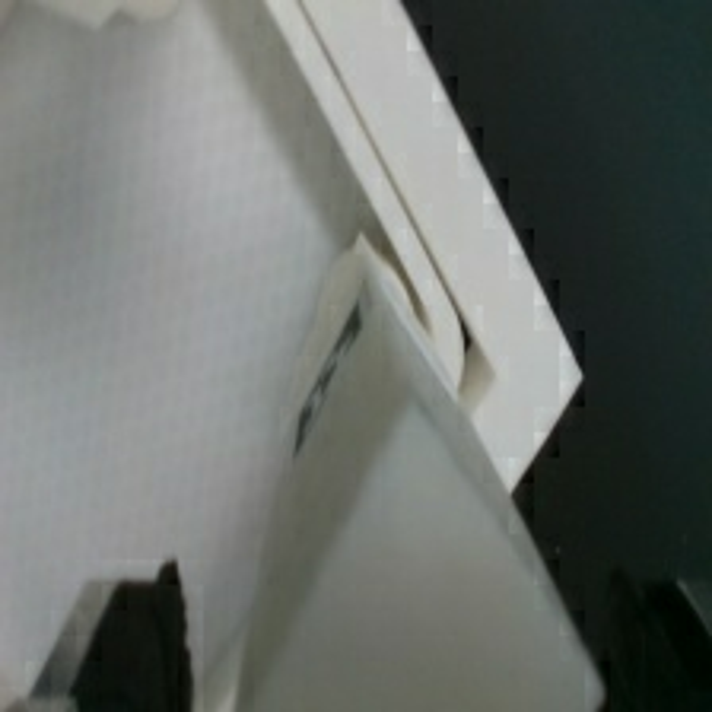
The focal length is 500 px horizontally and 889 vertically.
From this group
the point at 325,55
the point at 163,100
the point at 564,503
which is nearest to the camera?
the point at 325,55

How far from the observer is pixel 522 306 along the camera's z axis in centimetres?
15.6

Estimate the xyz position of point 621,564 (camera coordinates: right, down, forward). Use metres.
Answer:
(0.102, 0.047, 0.199)

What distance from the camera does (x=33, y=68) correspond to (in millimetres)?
165

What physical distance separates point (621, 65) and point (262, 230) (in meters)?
0.129

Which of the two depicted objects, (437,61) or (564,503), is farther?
(564,503)

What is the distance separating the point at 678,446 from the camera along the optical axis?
0.635ft

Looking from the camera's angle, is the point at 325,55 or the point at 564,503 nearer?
the point at 325,55

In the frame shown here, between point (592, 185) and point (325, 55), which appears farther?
point (592, 185)

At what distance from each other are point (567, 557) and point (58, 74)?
0.207 m

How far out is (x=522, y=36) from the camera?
0.566 feet

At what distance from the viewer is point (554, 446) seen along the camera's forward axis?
192 mm

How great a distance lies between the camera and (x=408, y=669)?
5.5cm

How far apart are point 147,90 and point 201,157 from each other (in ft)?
0.068

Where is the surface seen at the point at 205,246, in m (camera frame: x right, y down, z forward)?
(-0.054, -0.020, 0.174)

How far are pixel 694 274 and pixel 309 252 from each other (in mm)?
141

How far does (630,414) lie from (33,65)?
8.73 inches

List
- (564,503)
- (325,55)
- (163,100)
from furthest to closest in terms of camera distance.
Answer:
(564,503), (163,100), (325,55)

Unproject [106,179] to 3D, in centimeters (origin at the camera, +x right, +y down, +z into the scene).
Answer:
(-8.6, -3.2, 17.0)

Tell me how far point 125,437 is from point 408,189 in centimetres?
11.2

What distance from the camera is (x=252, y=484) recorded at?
0.183m

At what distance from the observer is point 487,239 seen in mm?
153

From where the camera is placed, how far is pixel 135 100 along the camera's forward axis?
168mm
